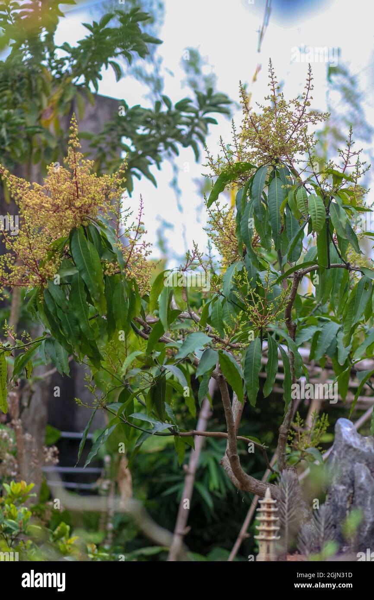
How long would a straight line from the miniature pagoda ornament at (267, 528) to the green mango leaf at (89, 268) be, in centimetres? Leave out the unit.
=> 69
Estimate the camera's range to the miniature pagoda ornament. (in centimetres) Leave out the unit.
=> 202
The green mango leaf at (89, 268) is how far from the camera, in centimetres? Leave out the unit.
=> 204
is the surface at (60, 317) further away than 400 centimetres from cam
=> no
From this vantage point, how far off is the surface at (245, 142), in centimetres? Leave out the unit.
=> 222
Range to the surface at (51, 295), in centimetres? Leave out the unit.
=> 205
